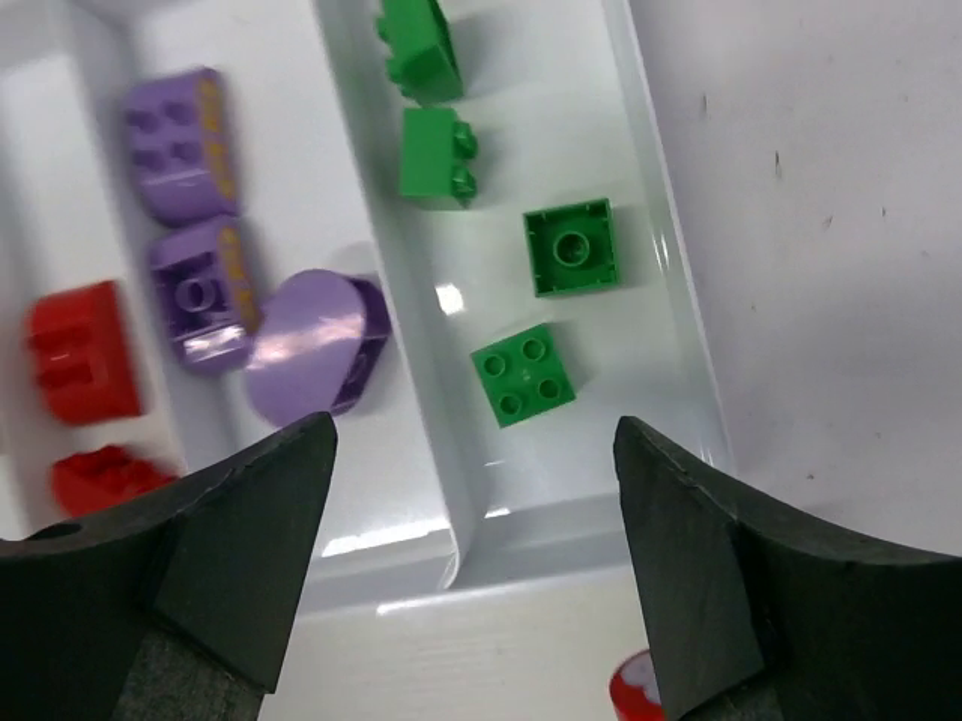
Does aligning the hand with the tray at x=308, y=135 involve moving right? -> nope
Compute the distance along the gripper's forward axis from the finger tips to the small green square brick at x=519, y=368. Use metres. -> 0.060 metres
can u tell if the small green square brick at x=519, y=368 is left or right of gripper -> right
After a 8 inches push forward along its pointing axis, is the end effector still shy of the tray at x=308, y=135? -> nope
